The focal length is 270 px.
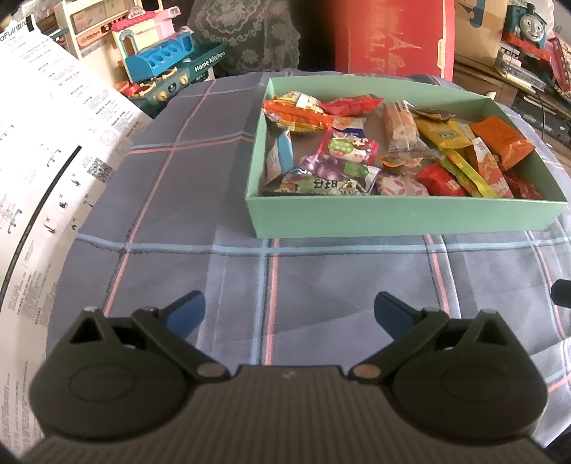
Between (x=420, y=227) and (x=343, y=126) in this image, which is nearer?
(x=420, y=227)

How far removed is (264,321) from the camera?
0.205 meters

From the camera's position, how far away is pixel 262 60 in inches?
35.62

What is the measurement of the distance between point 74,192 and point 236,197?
0.293 meters

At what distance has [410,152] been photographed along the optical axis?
278mm

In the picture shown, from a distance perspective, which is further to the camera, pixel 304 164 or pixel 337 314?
pixel 304 164

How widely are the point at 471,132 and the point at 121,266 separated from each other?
480mm

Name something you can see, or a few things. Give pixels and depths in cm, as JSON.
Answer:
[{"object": "box", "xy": [403, 221], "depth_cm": 22.2}]

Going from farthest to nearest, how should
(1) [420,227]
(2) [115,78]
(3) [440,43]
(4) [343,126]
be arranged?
(2) [115,78], (3) [440,43], (4) [343,126], (1) [420,227]

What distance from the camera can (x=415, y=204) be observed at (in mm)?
202

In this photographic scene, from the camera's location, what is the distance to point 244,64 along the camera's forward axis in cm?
94.4

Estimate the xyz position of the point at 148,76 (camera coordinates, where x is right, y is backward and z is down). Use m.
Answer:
(-0.419, -0.620, -0.457)

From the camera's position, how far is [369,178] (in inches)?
9.97

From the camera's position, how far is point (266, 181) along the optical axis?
282mm

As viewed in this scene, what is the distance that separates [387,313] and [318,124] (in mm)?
240

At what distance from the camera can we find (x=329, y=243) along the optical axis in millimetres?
242

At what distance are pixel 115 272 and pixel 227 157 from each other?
0.630 ft

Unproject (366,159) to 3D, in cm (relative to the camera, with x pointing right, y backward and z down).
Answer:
(8.5, -27.4, -7.5)
